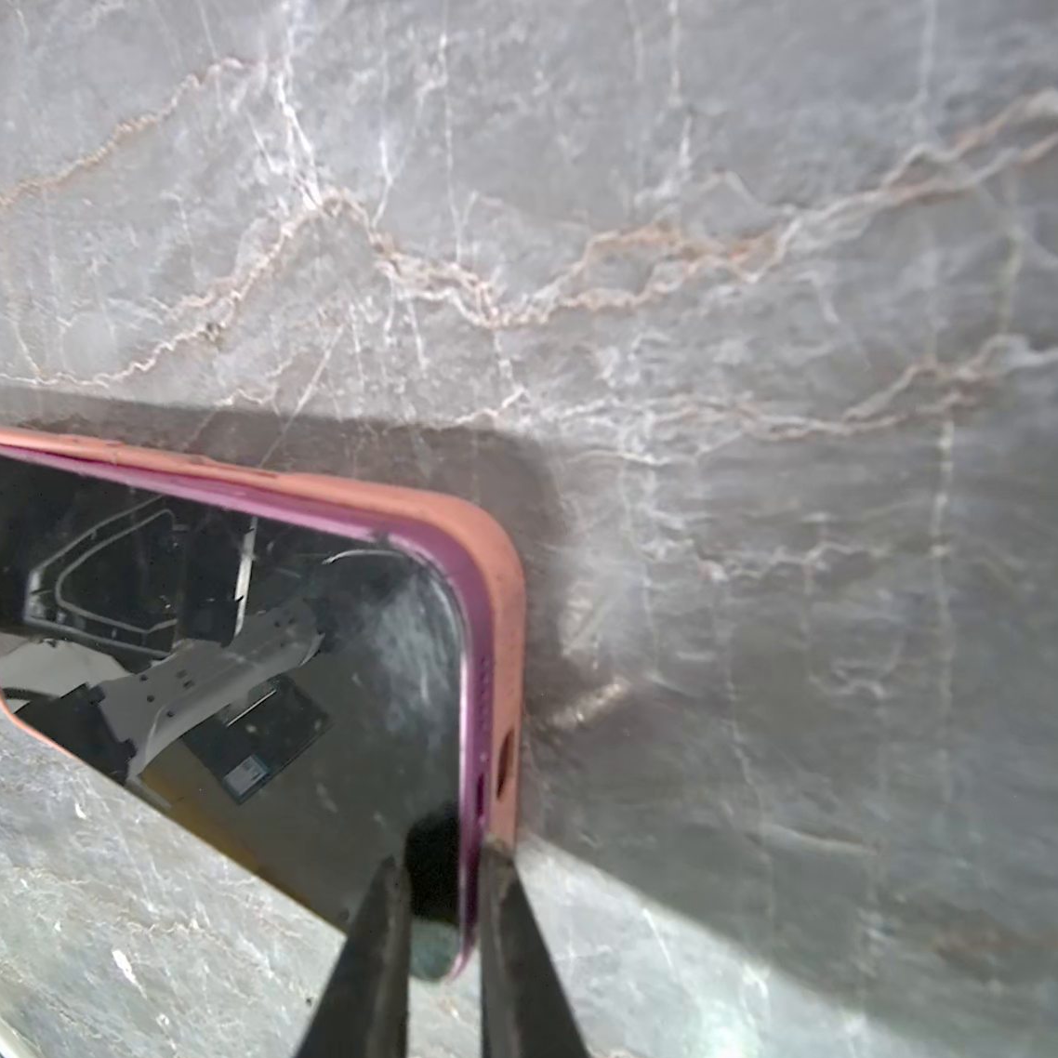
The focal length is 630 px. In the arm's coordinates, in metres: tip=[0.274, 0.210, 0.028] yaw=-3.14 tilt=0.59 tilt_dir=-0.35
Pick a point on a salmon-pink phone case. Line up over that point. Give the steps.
Salmon-pink phone case: pixel (497, 598)
Where the gripper would land: (439, 884)
Error right in the image ≈ 0.006 m
Error up in the image ≈ 0.042 m
Image right, in the arm's axes = (cos(yaw), sin(yaw)) = (cos(-3.14), sin(-3.14)) = (-1.000, -0.002)
Image up, in the arm's axes = (-sin(yaw), cos(yaw)) = (0.002, -1.000)
Move = error right × image right + error up × image up = 0.006 × (-1.000, -0.002) + 0.042 × (0.002, -1.000) = (-0.006, -0.042) m
Goal = tip + move = (0.274, 0.210) + (-0.006, -0.042) = (0.268, 0.168) m
Length of the move = √((-0.006)² + (-0.042)²) = 0.042 m
Lined up before moving (within 0.02 m)? 0.042 ≥ 0.02, so no
